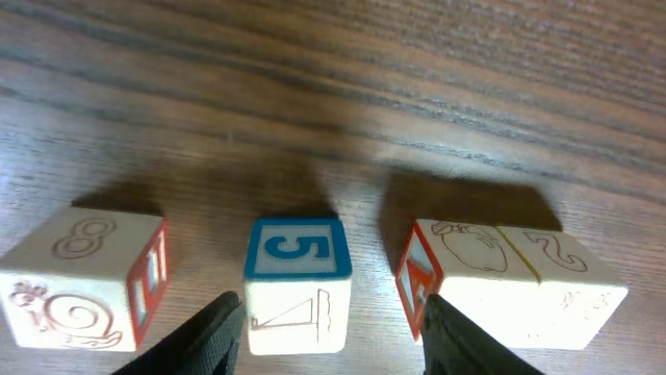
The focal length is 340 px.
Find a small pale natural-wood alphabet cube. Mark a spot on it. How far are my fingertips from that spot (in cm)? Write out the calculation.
Where the fingertips would meet: at (329, 310), depth ≈ 9.5 cm
Small pale natural-wood alphabet cube: at (84, 272), depth ≈ 8.5 cm
Forward = object depth − fingertip depth = 8.5 − 9.5 = -1.0 cm
Right of the fingertips ≈ -6.2 cm
Down from the fingertips ≈ -1.3 cm
Distance = √(forward² + right² + down²) = √((-1.0)² + (-6.2)² + (-1.3)²) = 6.4 cm
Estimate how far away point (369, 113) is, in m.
0.10
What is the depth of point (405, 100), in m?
0.10
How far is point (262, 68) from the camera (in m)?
0.09
